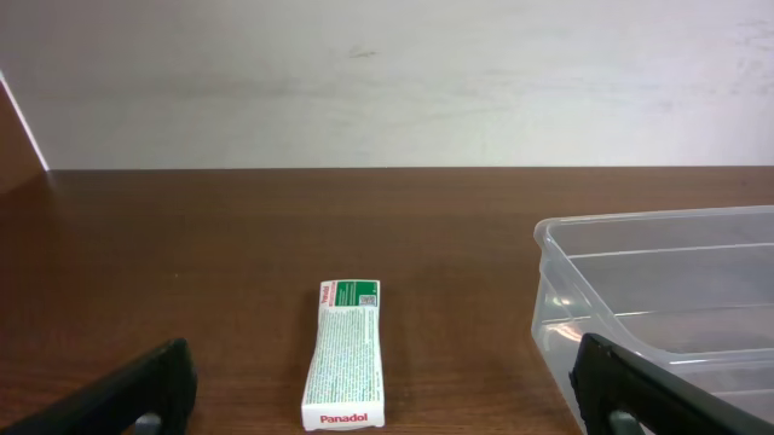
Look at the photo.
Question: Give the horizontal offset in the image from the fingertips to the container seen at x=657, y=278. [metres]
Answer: Right 0.223 m

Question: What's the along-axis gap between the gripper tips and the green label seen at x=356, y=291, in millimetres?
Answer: 192 mm

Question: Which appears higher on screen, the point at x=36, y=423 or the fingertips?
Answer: The fingertips

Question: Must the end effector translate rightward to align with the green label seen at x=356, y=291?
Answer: Nope

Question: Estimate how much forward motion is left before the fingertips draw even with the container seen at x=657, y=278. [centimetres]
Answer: 19.7 cm

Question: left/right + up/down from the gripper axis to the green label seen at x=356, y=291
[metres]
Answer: Left 0.026 m; down 0.123 m

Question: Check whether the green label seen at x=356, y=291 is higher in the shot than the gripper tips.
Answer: Yep

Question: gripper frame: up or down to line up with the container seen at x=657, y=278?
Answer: Down

